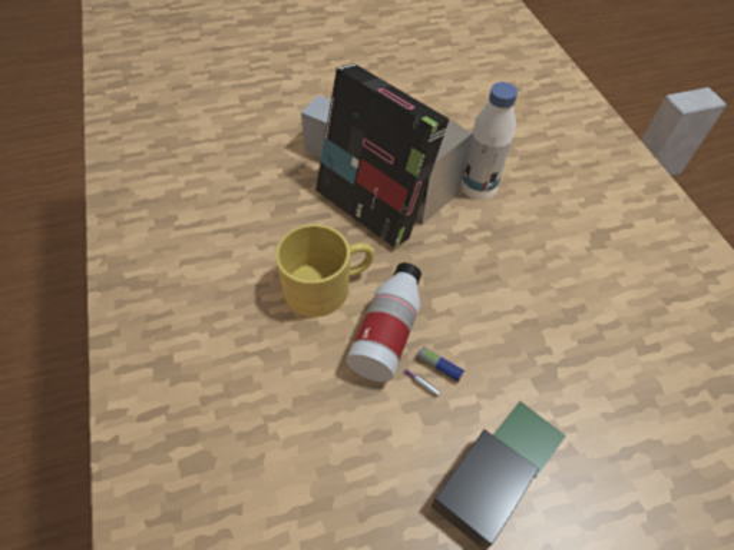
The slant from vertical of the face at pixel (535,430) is 90 deg.
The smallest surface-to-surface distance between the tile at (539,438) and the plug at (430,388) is 6 cm.
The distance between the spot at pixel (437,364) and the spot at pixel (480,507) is 15 cm.
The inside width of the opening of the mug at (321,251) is 7 cm.
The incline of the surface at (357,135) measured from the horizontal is 75 deg.
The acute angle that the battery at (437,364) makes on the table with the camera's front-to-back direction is 58 deg.
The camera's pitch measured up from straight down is 35 deg.
